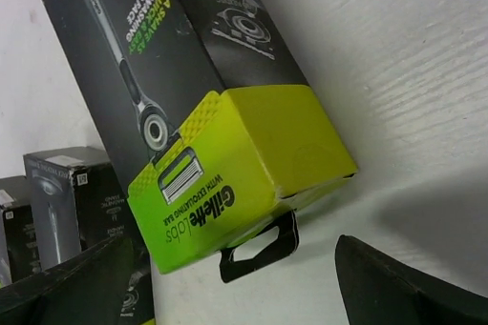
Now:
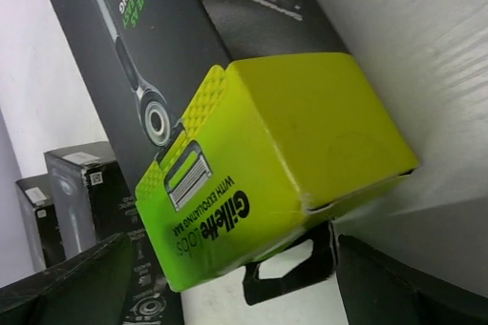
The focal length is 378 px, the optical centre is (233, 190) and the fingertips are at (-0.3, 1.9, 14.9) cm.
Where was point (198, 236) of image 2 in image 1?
[187, 224]
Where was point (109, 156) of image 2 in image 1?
[93, 160]
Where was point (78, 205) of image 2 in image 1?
[61, 204]
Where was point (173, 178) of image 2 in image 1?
[167, 177]
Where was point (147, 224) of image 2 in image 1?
[138, 217]
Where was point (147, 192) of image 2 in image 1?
[140, 189]
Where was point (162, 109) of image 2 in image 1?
[162, 121]
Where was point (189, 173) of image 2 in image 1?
[182, 173]
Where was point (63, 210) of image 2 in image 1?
[41, 209]
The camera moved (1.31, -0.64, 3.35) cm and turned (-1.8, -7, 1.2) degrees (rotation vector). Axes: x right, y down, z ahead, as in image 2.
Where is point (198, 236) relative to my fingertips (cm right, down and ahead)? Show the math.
Same point in image 1: (187, 224)
Lens distortion: small
Without the rotation = (187, 224) rotated by (1.8, 7, -1.2) degrees = (234, 212)
Disparity in x = 234 - 198 = 36 px
Pixels from centre = 234 - 233 = 1 px
Depth = (focal length * move right - pixels from centre * move ahead) / disparity = (378 * 1.31 - 1 * 3.35) / 36 = (495.18 - 3.35) / 36 = 491.83 / 36 = 13.7 cm
Right of the camera = (x - centre x) * depth / focal length = (198 - 233) * 13.7 / 378 = -1.3 cm
Down from the camera = (y - centre y) * depth / focal length = (236 - 190) * 13.7 / 378 = 1.7 cm
Offset = (right, down, depth) - fingertips = (-1.3, 1.7, 13.7) - (-0.3, 1.9, 14.9) = (-1.0, -0.2, -1.2) cm
Is that point where the fingertips would close? maybe
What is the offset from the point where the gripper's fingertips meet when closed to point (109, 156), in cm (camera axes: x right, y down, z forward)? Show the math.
Same point in image 1: (93, 160)
Lens distortion: small
Without the rotation = (93, 160) rotated by (1.8, 7, -1.2) degrees = (142, 152)
Disparity in x = 142 - 109 = 33 px
Pixels from centre = 142 - 233 = -91 px
Depth = (focal length * move right - pixels from centre * move ahead) / disparity = (378 * 1.31 - (-91) * 3.35) / 33 = (495.18 - (-304.85)) / 33 = 800.03 / 33 = 24.2 cm
Right of the camera = (x - centre x) * depth / focal length = (109 - 233) * 24.2 / 378 = -7.9 cm
Down from the camera = (y - centre y) * depth / focal length = (156 - 190) * 24.2 / 378 = -2.2 cm
Offset = (right, down, depth) - fingertips = (-7.9, -2.2, 24.2) - (-0.3, 1.9, 14.9) = (-7.6, -4.1, 9.3) cm
Is that point where the fingertips would close? no
